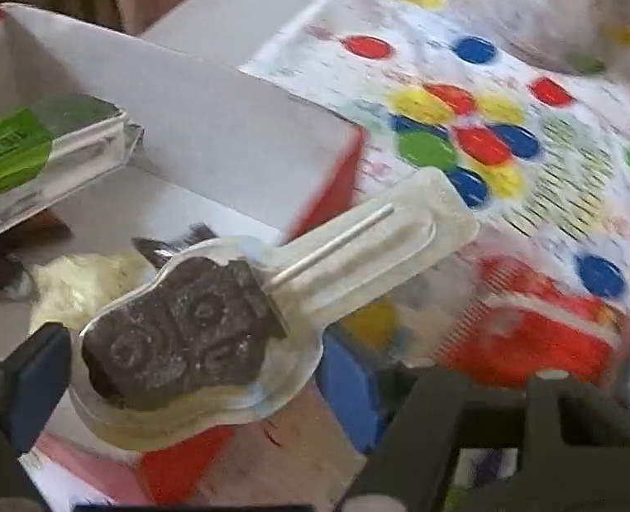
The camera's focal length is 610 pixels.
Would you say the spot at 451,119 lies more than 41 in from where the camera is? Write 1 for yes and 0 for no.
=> 0
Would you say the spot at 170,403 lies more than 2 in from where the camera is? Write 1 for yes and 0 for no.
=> 1
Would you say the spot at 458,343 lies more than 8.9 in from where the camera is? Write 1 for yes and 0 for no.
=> 1
